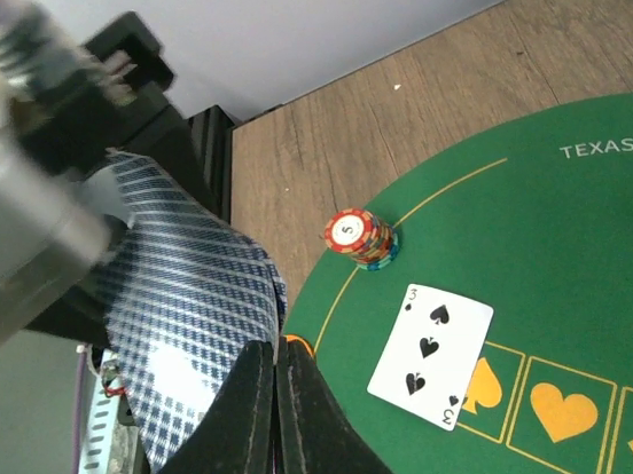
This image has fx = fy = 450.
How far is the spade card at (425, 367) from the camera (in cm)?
30.6
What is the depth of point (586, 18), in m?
0.39
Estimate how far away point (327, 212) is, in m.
0.42
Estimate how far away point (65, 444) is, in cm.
43.3
